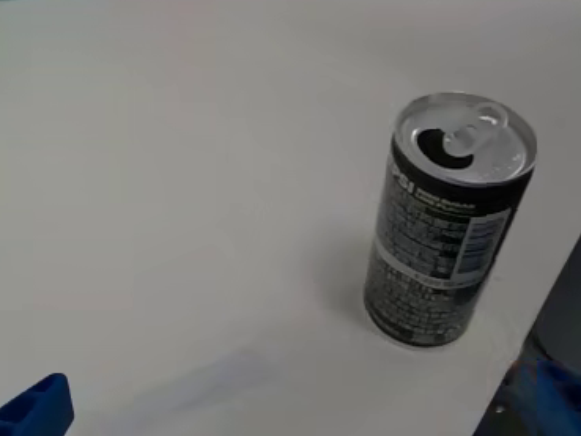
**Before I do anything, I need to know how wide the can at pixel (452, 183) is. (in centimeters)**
4.8 cm.

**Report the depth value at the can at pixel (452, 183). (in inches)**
8.2 in.

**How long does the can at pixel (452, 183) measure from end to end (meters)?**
0.112 m.

